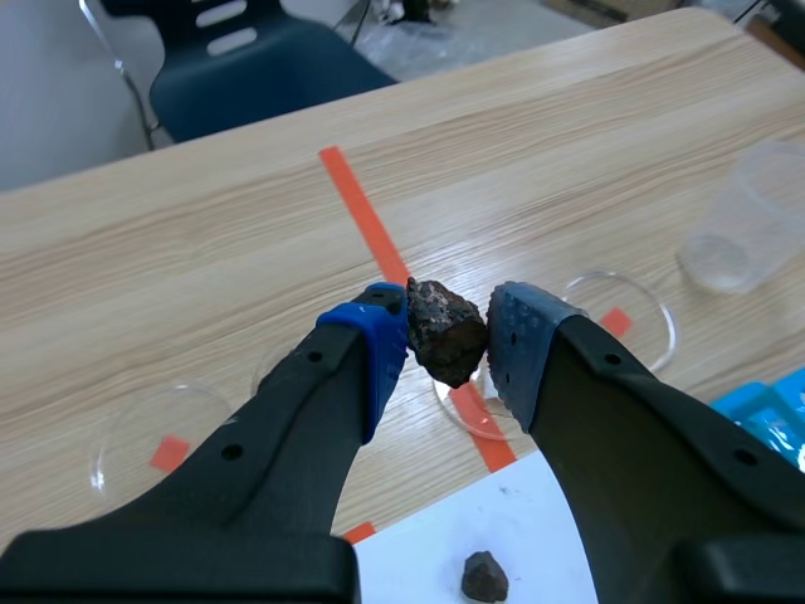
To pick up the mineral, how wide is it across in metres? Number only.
0.02
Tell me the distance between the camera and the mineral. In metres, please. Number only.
0.14
